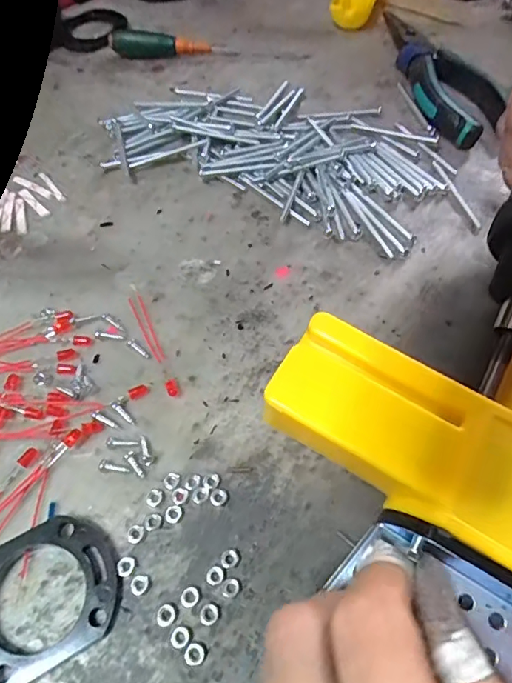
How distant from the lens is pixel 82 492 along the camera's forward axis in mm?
210

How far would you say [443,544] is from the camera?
0.491 feet

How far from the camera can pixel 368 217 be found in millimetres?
287

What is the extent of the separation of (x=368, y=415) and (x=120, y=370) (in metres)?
0.13

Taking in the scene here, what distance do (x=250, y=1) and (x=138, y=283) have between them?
31.0 centimetres

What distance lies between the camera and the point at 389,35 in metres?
0.39

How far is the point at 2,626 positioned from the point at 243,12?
45.5 centimetres

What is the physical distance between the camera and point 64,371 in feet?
0.78

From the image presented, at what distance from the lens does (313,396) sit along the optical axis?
172 millimetres

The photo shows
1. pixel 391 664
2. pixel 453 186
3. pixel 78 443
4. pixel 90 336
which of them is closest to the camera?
pixel 391 664

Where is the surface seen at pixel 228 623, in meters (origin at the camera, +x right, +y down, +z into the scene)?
(-0.010, 0.105, 0.183)

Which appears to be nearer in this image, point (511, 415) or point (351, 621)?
point (351, 621)

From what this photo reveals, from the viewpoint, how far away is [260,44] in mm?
392

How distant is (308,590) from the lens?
18.9cm

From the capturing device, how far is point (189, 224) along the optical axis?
0.950 feet

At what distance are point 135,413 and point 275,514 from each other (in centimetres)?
7.9

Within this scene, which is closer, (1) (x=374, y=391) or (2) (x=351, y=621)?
(2) (x=351, y=621)

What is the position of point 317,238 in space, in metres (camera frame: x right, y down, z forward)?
(0.035, -0.059, 0.281)

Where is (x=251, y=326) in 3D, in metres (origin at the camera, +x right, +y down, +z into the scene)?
(-0.002, -0.008, 0.252)

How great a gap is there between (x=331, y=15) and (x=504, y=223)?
0.31 meters

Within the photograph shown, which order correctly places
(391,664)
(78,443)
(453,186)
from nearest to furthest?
(391,664) → (78,443) → (453,186)

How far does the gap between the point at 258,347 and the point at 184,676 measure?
0.454ft
